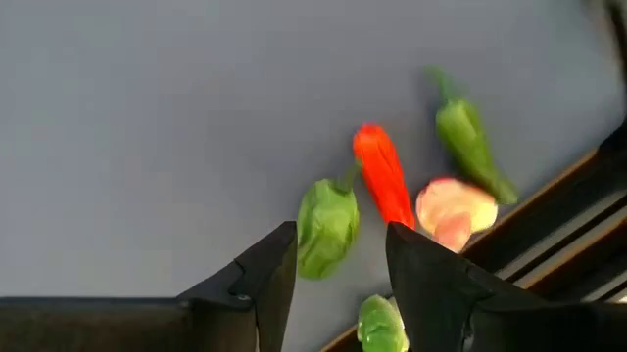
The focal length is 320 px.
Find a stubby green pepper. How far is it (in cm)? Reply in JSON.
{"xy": [326, 225], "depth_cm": 12.0}
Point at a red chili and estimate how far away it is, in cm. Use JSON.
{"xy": [381, 176], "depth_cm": 12.5}
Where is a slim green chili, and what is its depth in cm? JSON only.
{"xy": [468, 145], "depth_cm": 12.6}
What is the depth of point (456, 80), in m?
0.129
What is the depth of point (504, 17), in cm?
12.2
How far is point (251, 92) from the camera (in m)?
0.115
